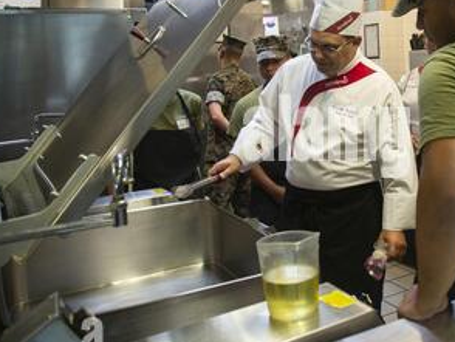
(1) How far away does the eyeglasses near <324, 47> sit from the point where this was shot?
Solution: 260.9 cm
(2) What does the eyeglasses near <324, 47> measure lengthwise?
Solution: 15.5 cm
